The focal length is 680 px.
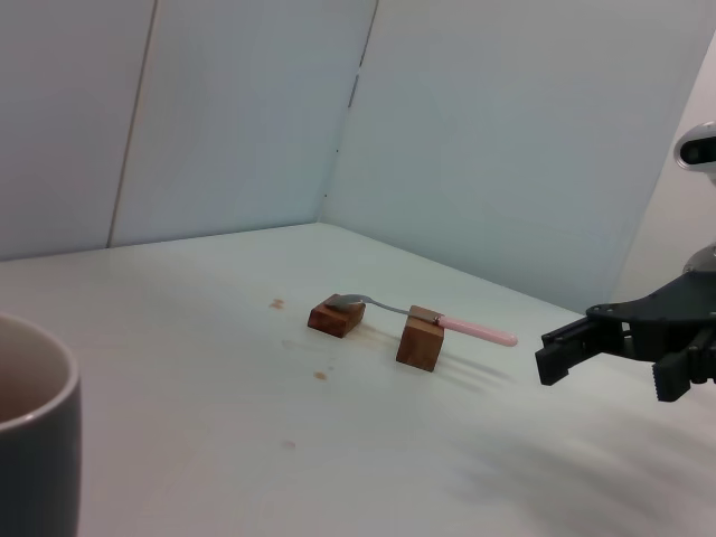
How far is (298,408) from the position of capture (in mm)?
398

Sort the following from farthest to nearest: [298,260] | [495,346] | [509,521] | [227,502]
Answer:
1. [298,260]
2. [495,346]
3. [509,521]
4. [227,502]

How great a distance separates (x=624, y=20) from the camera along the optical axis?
2.583ft

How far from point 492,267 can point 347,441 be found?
1.810 feet

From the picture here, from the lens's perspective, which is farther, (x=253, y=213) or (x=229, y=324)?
(x=253, y=213)

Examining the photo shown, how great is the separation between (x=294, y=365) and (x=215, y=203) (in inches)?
11.72

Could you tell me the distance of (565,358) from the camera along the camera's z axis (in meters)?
0.353

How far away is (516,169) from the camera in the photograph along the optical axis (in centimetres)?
85.5

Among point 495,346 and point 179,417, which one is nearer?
point 179,417

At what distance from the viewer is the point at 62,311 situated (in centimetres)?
44.0

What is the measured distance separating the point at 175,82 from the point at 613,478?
451mm

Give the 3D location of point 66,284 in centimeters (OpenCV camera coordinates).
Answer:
(-19.9, 0.9, 48.2)

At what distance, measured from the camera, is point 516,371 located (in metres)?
0.565

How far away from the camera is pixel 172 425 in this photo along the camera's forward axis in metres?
0.344

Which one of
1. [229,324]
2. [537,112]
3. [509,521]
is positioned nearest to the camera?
[509,521]

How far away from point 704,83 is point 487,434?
66.5 cm

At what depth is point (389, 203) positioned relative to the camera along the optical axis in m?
0.916

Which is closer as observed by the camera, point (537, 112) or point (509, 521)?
point (509, 521)

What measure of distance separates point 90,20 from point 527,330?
48.2 centimetres

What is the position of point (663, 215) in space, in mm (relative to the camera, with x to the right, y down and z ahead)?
(424, -76, 930)

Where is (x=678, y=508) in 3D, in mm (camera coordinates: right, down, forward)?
(194, 141, 408)

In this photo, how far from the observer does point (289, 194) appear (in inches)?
33.03

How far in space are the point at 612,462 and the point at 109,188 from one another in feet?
1.403
